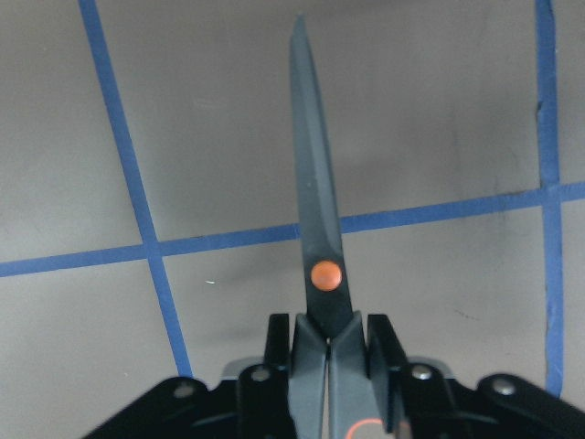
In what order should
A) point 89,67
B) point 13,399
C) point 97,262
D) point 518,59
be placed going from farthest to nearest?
point 13,399
point 97,262
point 89,67
point 518,59

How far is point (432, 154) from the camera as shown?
243mm

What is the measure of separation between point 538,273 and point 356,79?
6.30 inches

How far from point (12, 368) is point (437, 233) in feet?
1.026

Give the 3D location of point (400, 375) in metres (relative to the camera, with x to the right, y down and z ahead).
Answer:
(0.029, 0.043, 0.117)

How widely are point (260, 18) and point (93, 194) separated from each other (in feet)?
0.484

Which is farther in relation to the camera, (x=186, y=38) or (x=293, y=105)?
(x=186, y=38)

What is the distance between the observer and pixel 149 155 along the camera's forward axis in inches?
10.12

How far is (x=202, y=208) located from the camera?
0.263 meters

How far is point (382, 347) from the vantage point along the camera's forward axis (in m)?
0.134

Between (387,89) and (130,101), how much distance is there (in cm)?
15.0

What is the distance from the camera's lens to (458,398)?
4.38 inches

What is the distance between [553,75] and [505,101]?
0.027 m

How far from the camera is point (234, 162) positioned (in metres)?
0.254

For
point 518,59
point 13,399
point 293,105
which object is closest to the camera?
point 293,105

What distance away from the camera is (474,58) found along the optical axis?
0.749ft

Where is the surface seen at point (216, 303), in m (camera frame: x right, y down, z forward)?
(-0.053, 0.056, 0.278)

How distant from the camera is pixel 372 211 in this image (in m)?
0.254

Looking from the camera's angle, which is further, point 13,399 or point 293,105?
point 13,399

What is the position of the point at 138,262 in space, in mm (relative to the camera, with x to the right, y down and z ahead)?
(-103, 28, 276)

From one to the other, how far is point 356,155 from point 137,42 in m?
0.141

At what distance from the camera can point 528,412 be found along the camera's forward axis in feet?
0.316

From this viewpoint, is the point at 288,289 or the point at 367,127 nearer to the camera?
the point at 367,127
